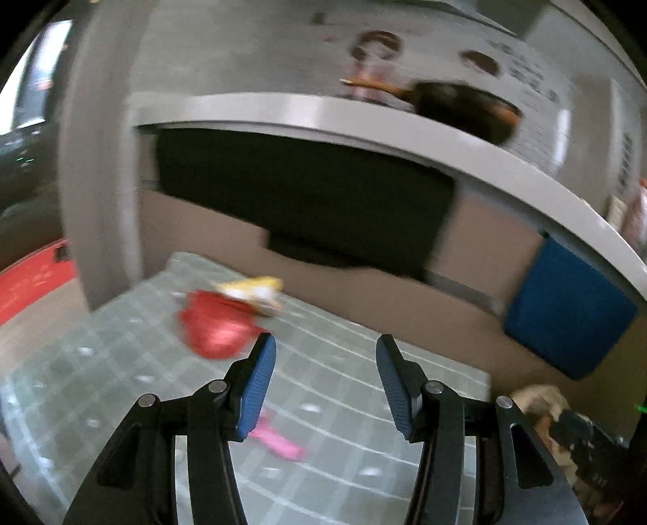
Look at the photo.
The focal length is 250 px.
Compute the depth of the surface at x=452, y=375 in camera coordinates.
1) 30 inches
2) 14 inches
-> 2)
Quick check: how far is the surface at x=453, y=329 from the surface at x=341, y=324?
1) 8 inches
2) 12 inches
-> 1)
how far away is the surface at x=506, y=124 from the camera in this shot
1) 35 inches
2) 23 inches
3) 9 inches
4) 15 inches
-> 4)
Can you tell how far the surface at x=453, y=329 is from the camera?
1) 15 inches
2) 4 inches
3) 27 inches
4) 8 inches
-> 1)
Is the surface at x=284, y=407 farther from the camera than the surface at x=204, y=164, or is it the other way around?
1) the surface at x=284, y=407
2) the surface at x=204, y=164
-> 2)
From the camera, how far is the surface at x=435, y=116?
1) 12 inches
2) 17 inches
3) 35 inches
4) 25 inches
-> 2)
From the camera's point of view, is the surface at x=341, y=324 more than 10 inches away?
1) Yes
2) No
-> 1)
